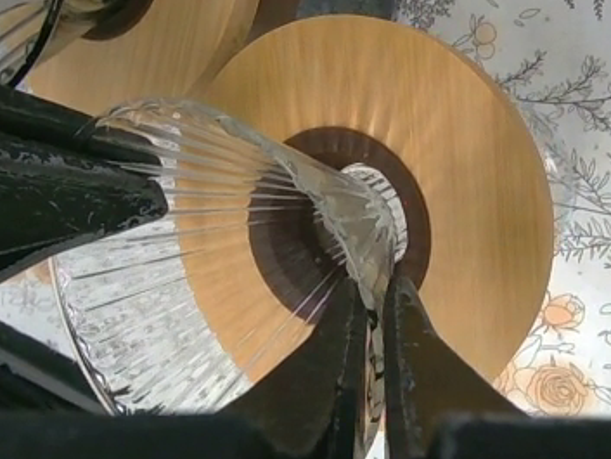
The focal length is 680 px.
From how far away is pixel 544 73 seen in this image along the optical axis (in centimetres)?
29.2

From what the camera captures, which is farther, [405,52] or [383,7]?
[383,7]

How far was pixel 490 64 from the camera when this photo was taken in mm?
304

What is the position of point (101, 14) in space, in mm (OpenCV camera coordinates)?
(-62, -66, 213)

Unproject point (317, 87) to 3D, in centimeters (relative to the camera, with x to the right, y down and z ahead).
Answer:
(0.4, -3.9, 18.6)

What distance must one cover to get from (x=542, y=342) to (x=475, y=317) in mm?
157

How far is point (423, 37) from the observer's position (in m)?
0.169

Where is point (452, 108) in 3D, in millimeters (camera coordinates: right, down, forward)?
(38, -31, 169)

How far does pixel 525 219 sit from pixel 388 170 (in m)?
0.038

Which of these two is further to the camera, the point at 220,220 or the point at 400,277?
the point at 220,220

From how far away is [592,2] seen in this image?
27.5cm

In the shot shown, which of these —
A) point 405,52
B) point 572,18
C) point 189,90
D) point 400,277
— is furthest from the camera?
point 572,18

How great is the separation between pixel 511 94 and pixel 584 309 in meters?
0.104

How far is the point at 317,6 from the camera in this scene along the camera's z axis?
345mm

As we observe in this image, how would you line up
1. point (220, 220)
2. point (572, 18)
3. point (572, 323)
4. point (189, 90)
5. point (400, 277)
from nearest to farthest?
point (400, 277) → point (220, 220) → point (189, 90) → point (572, 18) → point (572, 323)

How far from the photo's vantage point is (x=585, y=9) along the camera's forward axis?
0.277 m

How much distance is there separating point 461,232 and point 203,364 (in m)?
0.089

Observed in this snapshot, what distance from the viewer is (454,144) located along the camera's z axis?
6.74 inches

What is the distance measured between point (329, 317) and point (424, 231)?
0.224 feet

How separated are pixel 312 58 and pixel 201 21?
0.150 feet

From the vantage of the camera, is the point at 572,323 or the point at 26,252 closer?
the point at 26,252

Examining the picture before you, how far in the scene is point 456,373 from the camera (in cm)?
9.0

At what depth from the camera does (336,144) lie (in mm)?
187
